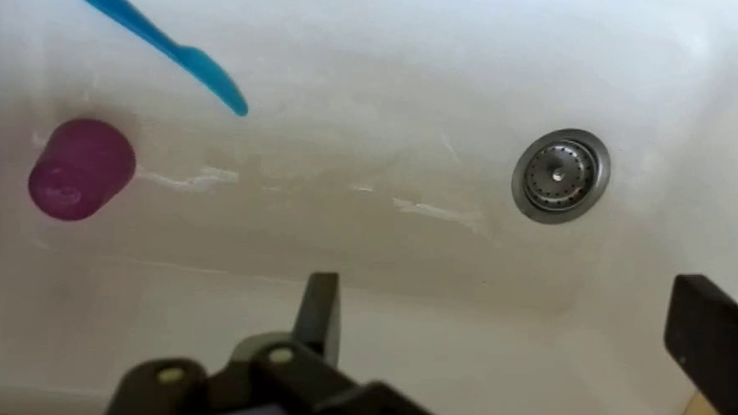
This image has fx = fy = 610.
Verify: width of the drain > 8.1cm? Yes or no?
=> Yes.
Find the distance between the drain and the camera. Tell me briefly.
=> It's roughly 67cm from the lens.
